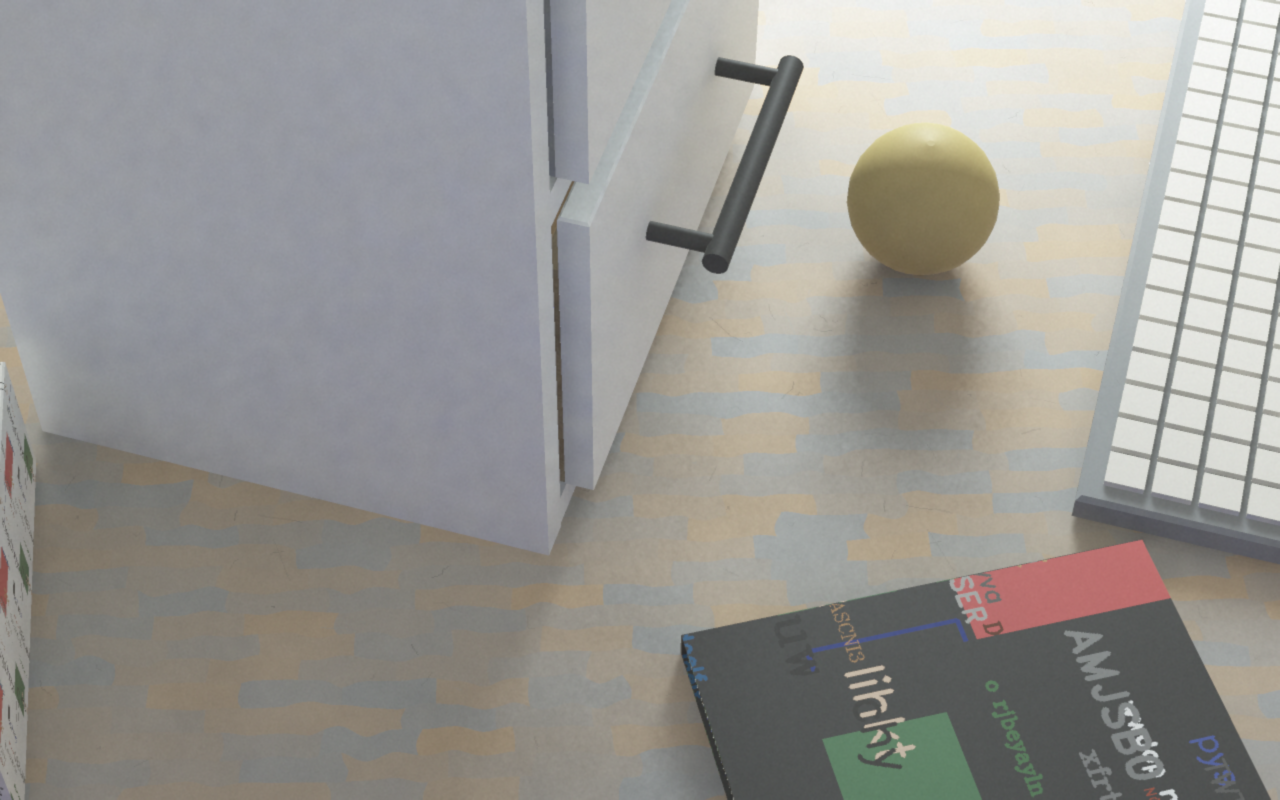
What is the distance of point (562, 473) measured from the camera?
0.901m

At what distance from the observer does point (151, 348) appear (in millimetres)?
875

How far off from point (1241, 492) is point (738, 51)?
0.290m

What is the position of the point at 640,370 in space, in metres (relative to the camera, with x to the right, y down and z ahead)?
(0.000, -0.012, 0.940)

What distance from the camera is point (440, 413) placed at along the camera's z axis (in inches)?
33.55

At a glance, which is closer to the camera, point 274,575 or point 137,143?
point 137,143

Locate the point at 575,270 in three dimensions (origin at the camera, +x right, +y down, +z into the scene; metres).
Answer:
(-0.023, -0.046, 0.806)

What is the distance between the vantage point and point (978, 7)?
112.3 cm

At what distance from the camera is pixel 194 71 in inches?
29.60

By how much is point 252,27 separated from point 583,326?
6.76 inches

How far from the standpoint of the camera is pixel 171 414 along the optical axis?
90.5 centimetres

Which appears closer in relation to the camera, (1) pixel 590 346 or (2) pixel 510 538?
(1) pixel 590 346

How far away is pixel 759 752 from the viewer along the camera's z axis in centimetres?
82.7

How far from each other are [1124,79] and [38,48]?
54.5cm

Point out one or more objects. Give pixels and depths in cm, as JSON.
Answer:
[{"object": "ball", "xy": [923, 199], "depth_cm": 95.4}]

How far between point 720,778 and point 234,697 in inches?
7.37

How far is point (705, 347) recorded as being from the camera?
3.195ft

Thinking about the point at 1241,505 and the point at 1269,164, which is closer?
the point at 1241,505
